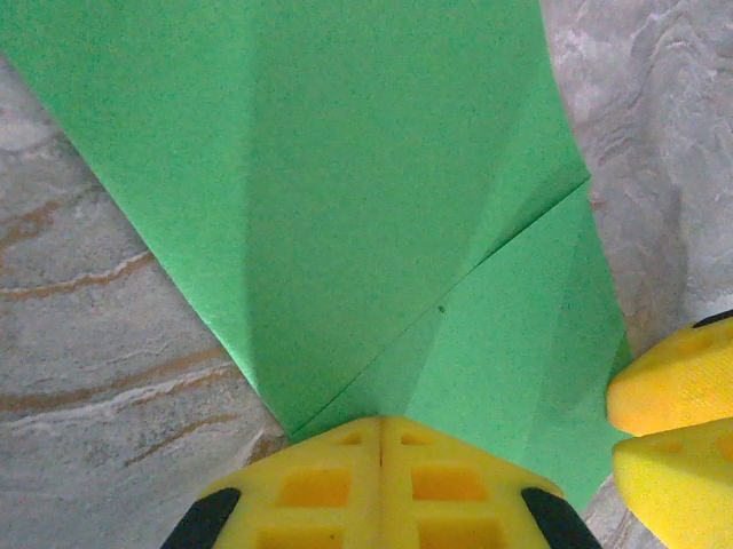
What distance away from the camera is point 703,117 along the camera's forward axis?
0.14m

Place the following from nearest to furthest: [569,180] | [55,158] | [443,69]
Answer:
1. [55,158]
2. [443,69]
3. [569,180]

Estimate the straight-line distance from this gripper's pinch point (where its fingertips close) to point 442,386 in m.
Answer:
0.02

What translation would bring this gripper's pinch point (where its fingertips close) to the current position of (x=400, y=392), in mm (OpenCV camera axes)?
(5, -10, 3)

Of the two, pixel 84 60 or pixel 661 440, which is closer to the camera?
pixel 84 60

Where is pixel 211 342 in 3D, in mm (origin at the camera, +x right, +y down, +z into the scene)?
(-27, 11, 74)

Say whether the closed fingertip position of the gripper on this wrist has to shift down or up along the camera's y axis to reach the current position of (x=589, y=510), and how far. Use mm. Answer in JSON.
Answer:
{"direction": "down", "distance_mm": 41}

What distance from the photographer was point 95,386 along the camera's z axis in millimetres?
67

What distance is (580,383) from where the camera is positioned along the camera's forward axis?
130mm

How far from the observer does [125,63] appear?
2.47 inches

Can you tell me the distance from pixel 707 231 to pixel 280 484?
0.17 m

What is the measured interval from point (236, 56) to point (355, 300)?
4.6cm

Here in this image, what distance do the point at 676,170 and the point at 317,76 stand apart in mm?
122

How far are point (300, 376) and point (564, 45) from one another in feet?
0.32

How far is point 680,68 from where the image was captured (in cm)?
13.2

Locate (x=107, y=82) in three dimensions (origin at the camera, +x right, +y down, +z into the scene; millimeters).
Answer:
(-37, -27, 62)

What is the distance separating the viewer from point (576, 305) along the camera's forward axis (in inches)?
4.86

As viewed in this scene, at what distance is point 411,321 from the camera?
0.311ft

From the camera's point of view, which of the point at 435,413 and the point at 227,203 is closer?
the point at 227,203

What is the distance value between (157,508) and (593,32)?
14.0 centimetres

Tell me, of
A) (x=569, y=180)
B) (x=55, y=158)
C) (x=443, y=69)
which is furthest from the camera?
(x=569, y=180)

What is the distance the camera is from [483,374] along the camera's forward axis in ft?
0.36

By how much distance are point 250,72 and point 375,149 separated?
1.01 inches

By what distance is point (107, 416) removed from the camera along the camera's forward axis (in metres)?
0.07

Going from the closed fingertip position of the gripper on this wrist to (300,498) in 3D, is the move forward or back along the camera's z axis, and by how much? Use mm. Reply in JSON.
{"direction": "back", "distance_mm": 20}

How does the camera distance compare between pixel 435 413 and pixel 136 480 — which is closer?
pixel 136 480

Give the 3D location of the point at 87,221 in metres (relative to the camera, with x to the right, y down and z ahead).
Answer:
(-0.040, -0.008, 0.063)
